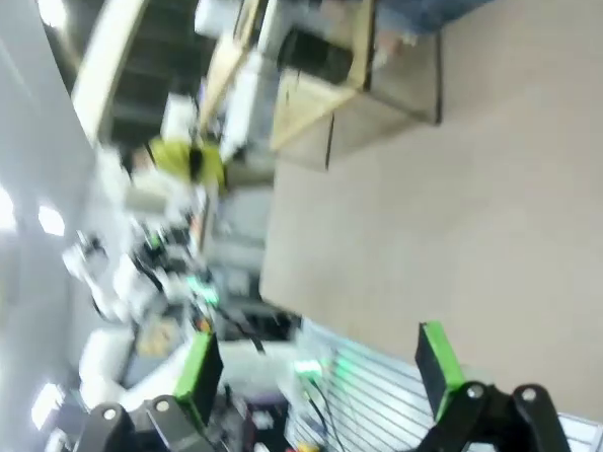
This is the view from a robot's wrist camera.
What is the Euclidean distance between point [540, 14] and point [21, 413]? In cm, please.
About 438.7 cm.
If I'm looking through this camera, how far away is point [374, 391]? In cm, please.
Around 80.1 cm.
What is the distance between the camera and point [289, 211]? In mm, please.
It's about 1102 mm away.
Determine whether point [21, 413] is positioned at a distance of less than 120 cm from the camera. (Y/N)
N
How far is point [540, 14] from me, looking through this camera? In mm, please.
The depth is 384 mm.
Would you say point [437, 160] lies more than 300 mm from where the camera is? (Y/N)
Y
